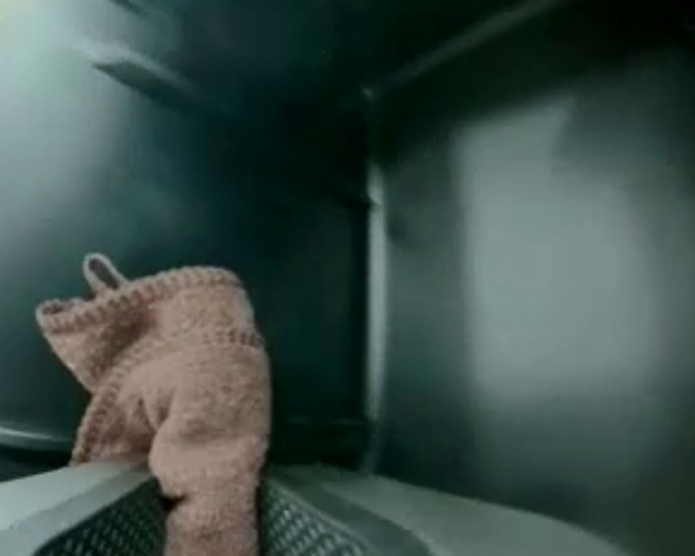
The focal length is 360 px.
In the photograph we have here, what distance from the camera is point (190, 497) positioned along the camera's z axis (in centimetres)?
8.4

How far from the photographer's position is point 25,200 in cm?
11.0

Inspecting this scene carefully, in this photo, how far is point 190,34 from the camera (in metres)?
0.20

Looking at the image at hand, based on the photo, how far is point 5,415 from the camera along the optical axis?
3.64 inches

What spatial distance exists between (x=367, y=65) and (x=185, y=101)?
19.8 centimetres

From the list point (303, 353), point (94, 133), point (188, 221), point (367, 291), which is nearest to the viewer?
point (94, 133)

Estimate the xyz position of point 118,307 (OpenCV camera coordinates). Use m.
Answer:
(-0.067, 0.010, 0.093)

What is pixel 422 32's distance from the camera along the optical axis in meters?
0.29

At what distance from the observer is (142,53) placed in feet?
0.54

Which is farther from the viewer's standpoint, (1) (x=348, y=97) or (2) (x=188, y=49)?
(1) (x=348, y=97)

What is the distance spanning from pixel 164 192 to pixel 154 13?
12.9 cm

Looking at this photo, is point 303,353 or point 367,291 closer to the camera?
point 303,353

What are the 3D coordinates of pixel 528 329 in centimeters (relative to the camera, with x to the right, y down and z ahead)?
(11.9, 3.3, 24.3)

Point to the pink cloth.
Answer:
(188,456)

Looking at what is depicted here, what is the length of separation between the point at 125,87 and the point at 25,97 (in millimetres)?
56

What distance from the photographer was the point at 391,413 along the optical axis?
279mm

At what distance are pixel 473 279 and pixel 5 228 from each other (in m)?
0.28

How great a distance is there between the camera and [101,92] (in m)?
0.14
